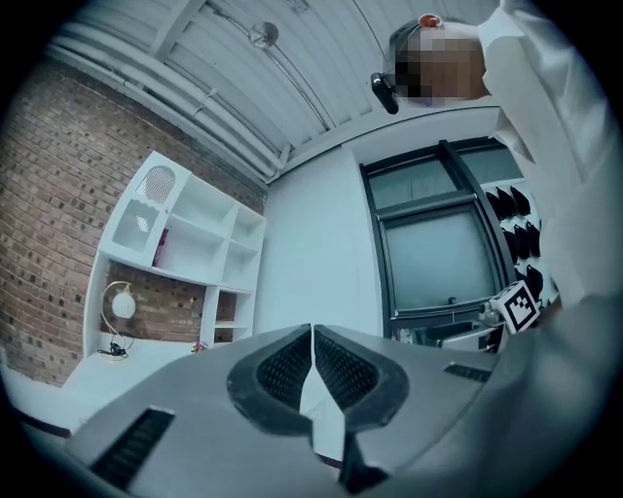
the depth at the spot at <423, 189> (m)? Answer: Approximately 1.129 m
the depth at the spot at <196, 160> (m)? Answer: Approximately 1.048 m
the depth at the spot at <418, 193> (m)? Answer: Approximately 1.156 m
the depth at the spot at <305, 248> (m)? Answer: Approximately 1.164 m
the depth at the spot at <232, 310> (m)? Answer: Approximately 1.176 m
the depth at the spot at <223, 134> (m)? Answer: Approximately 1.022 m
